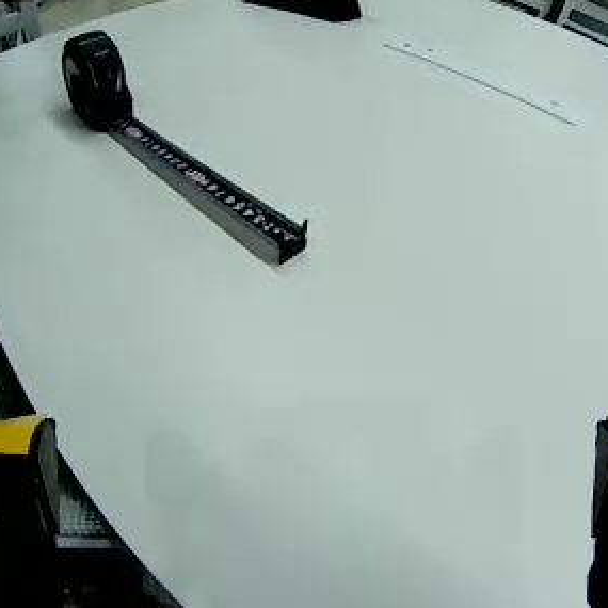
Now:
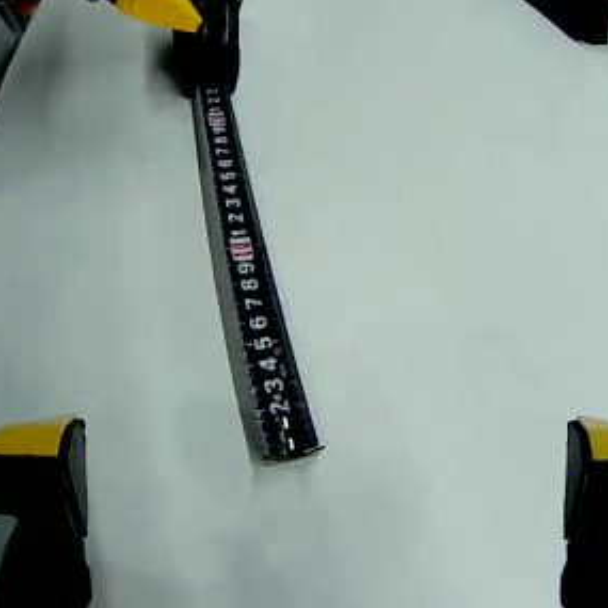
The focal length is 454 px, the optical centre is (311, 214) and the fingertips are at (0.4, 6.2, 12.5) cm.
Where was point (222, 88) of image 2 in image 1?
[125, 115]
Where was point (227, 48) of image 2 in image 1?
[121, 88]
